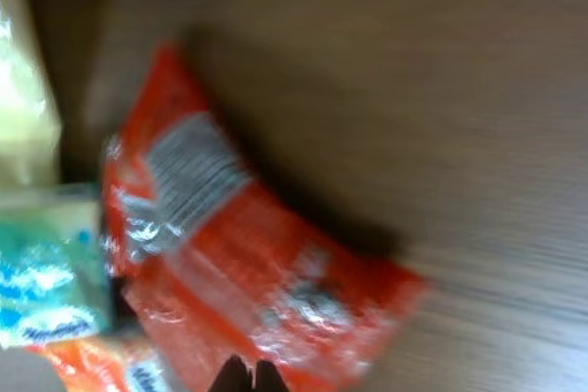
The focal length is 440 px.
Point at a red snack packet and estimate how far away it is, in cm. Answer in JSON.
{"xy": [249, 288], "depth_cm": 13.4}
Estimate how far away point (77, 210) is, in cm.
18.0
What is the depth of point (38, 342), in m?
0.198
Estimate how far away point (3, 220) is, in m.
0.171
